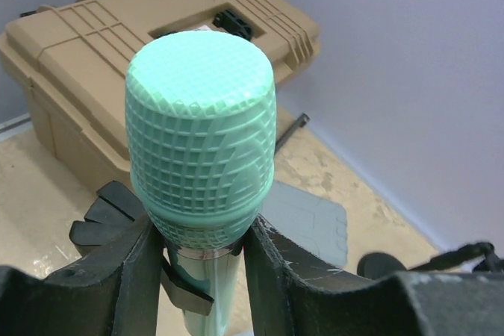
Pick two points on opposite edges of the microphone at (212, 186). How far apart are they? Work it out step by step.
True size ≈ 4.2 cm
Edges: (133, 186), (270, 186)
Size in the image = 270 - 133 = 137 px
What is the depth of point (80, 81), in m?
0.322
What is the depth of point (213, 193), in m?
0.087
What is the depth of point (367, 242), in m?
0.604
